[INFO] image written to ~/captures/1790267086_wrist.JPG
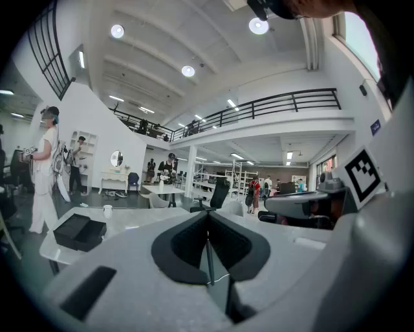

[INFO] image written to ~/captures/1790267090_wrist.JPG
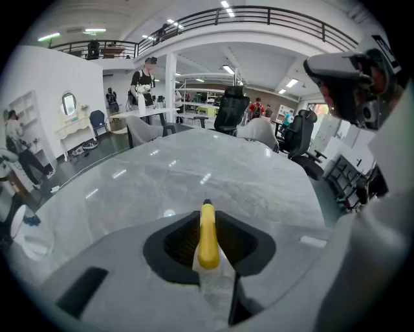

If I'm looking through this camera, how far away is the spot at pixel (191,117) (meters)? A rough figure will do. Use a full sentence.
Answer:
The spot at pixel (191,117) is at a depth of 2.9 metres.
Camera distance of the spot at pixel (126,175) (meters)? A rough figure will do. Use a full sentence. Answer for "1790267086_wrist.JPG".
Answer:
The z-distance from the camera to the spot at pixel (126,175) is 2.9 metres.
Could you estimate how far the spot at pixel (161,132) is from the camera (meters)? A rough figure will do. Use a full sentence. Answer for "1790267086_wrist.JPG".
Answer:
From the lens, the spot at pixel (161,132) is about 5.8 metres away.
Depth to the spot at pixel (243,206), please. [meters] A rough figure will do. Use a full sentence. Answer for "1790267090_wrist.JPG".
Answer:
The camera depth at the spot at pixel (243,206) is 0.2 metres.
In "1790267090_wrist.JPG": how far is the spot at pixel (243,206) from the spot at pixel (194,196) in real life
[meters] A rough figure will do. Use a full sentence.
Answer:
The real-world distance between the spot at pixel (194,196) and the spot at pixel (243,206) is approximately 0.1 metres.
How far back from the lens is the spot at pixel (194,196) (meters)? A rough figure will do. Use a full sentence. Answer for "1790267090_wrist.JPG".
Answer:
The distance between the lens and the spot at pixel (194,196) is 0.2 metres.
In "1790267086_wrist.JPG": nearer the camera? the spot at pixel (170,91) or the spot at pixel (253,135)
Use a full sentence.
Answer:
Of the spot at pixel (170,91) and the spot at pixel (253,135), the shallower in depth is the spot at pixel (253,135).
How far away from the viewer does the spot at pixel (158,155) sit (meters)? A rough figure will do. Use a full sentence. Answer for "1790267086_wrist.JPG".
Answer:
From the lens, the spot at pixel (158,155) is about 6.4 metres away.
